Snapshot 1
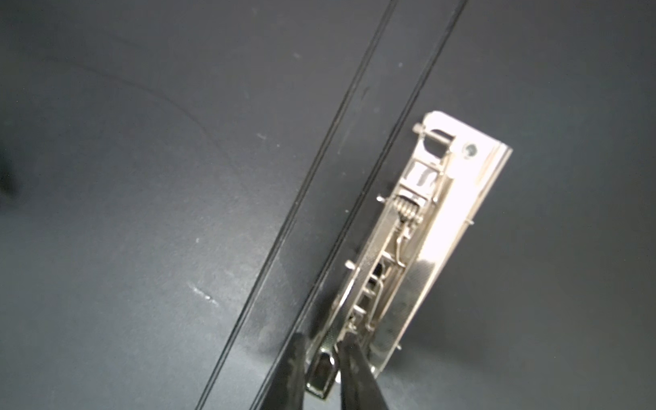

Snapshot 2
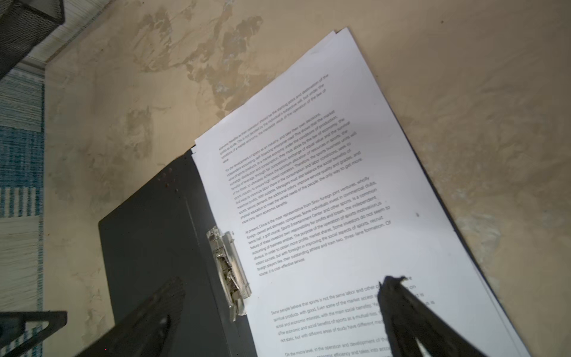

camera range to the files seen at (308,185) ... 20.6 cm
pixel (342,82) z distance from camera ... 19.6 cm
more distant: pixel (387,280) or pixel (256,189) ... Pixel (256,189)
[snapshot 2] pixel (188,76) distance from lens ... 28.7 cm
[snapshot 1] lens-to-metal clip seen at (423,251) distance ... 9.7 cm
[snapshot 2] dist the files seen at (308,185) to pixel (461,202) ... 12.3 cm
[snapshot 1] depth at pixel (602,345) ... 10.4 cm
